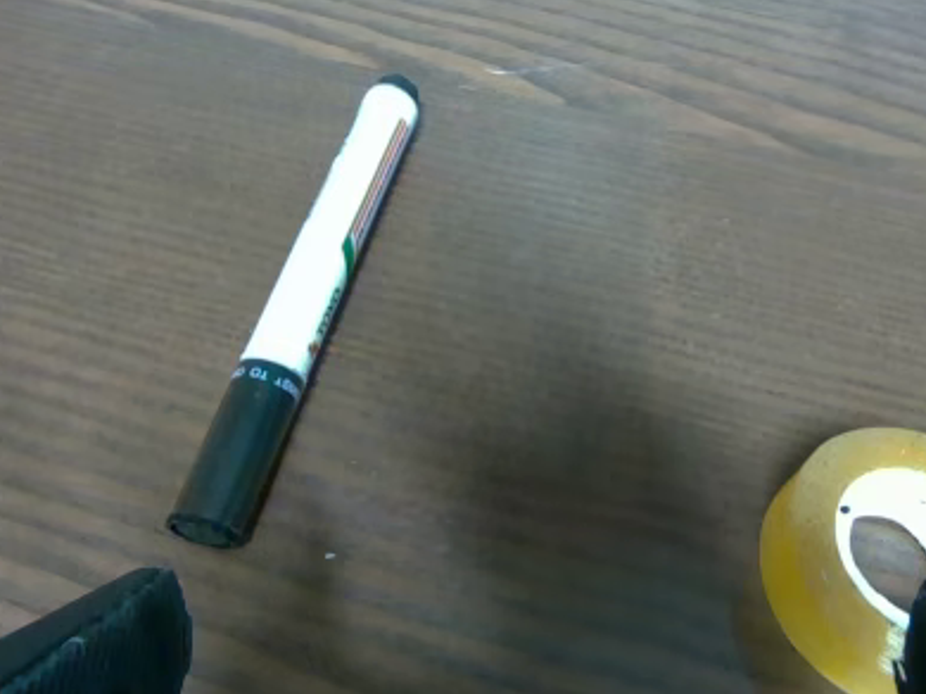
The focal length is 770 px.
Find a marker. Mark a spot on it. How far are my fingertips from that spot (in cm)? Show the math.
Where the fingertips would meet: pixel (531, 617), depth ≈ 9.5 cm
Marker: pixel (231, 474), depth ≈ 16.0 cm
Forward = object depth - fingertip depth = 16.0 - 9.5 = 6.5 cm
Right of the fingertips ≈ -6.3 cm
Down from the fingertips ≈ -0.7 cm
Total distance = √(forward² + right² + down²) = √(6.5² + (-6.3)² + (-0.7)²) = 9.1 cm
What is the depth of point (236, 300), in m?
0.194
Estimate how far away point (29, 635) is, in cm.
7.3
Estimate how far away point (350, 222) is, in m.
0.198
